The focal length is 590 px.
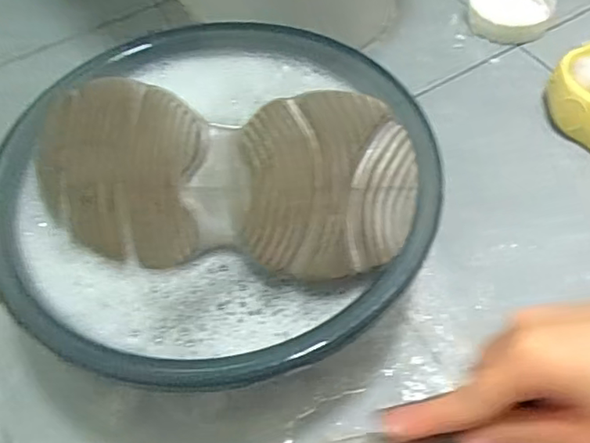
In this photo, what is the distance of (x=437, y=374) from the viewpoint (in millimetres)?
442

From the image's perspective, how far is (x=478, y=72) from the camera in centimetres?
63.0

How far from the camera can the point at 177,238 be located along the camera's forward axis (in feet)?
1.274

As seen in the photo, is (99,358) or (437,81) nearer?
(99,358)

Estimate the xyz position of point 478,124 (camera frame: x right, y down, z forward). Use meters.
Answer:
(0.183, -0.097, 0.593)

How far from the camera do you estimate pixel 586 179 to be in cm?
54.1

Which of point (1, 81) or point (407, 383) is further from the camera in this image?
point (1, 81)

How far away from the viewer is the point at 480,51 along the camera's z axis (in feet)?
2.116

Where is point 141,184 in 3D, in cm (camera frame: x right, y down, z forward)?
(-10.1, -2.4, 39.1)

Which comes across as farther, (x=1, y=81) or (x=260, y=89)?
(x=1, y=81)

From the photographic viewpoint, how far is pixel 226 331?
37.1 centimetres

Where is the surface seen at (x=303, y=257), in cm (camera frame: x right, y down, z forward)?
(0.5, 2.2, 36.3)

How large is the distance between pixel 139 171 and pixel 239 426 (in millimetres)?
196

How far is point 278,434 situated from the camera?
0.425 meters

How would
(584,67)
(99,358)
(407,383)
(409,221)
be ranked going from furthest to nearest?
1. (584,67)
2. (407,383)
3. (409,221)
4. (99,358)

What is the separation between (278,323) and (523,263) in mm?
241

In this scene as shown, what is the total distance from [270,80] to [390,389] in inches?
10.52

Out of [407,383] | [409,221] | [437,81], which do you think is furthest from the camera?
[437,81]

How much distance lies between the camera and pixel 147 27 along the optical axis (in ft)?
2.311

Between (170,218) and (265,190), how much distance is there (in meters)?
0.068

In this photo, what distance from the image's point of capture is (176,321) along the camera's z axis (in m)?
0.376

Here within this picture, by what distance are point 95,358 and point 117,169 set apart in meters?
0.124

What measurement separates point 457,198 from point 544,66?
21.1cm
